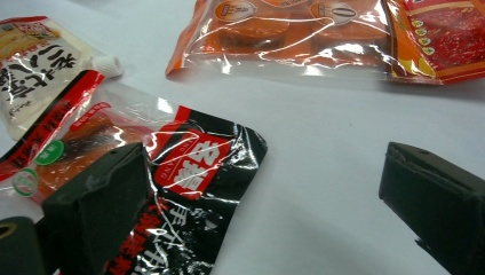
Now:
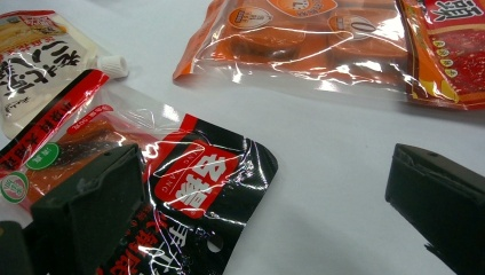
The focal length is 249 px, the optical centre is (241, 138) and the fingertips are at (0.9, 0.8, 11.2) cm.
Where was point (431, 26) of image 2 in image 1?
[410, 7]
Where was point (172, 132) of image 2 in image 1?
[167, 123]
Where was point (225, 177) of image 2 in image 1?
[219, 160]
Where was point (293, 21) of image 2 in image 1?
[276, 11]
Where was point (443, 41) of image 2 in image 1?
[421, 21]
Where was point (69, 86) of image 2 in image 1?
[67, 87]
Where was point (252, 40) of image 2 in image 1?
[238, 32]
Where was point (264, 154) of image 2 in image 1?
[254, 137]
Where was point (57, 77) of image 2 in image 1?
[55, 80]
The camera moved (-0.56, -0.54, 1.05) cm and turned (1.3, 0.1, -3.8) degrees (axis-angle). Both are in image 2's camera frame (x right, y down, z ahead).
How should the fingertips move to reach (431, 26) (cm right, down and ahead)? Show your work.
Same point in image 1: (410, 7)
Lens distortion: small
Without the rotation = (410, 7) rotated by (-1.3, -0.1, 3.8) degrees = (416, 26)
Parallax in x = 416 - 431 = -15 px
Pixels from centre = 416 - 241 = 175 px
Depth = (focal length * move right - pixels from centre * move ahead) / parallax = (249 * (-0.56) - 175 * 1.05) / (-15) = (-139.44 - 183.75) / (-15) = -323.19 / (-15) = 21.5 cm
Right of the camera: about 16.6 cm
Down from the camera: about -9.7 cm
From the fingertips = (right, down, depth) - fingertips = (16.6, -9.7, 21.5) - (0.9, 0.8, 11.2) = (15.7, -10.5, 10.3) cm
Between the fingers? no
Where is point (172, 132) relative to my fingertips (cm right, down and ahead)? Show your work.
Same point in image 1: (167, 123)
Lens distortion: small
Without the rotation = (167, 123) rotated by (-1.3, -0.1, 3.8) degrees = (168, 124)
Parallax in y = 124 - 132 = -8 px, too small to triangulate
Depth by eye: about 15.3 cm
Right of the camera = (x - centre x) * depth / focal length = (172 - 241) * 15.3 / 249 = -4.2 cm
Down from the camera = (y - centre y) * depth / focal length = (132 - 138) * 15.3 / 249 = -0.4 cm
From the fingertips = (right, down, depth) - fingertips = (-4.2, -0.4, 15.3) - (0.9, 0.8, 11.2) = (-5.1, -1.2, 4.1) cm
Between the fingers? no
